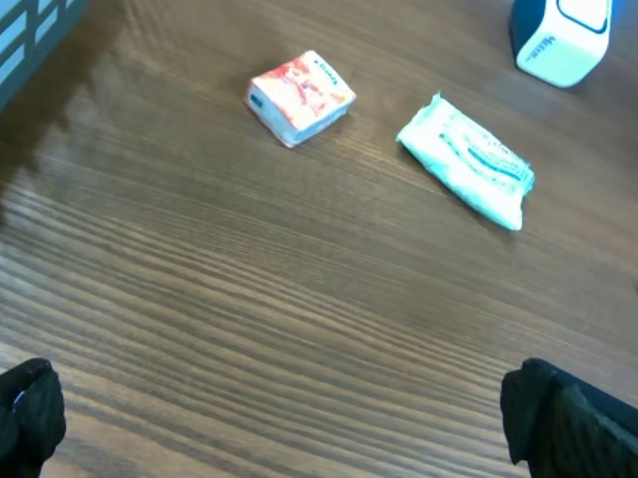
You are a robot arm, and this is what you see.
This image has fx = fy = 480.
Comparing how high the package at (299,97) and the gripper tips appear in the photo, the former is higher.
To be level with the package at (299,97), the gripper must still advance 28 cm.
